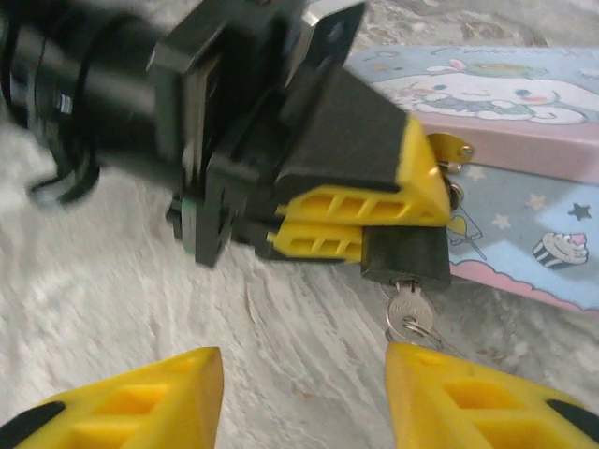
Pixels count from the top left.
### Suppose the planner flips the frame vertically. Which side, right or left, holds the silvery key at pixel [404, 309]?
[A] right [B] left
[A] right

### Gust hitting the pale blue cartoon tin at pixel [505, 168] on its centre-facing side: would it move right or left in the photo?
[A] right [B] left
[A] right

